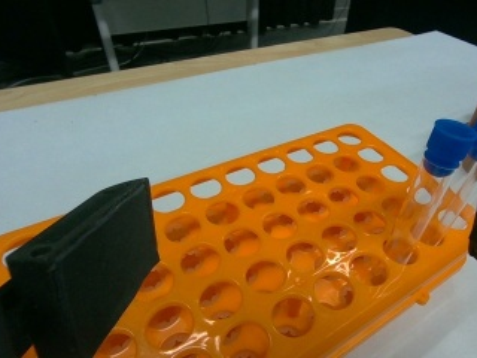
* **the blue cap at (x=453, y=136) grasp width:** 1.5 centimetres
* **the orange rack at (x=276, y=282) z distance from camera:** 15.1 centimetres
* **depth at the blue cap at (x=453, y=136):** 12.1 centimetres
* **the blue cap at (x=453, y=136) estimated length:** 2.3 centimetres
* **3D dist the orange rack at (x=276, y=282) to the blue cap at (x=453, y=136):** 9.8 centimetres
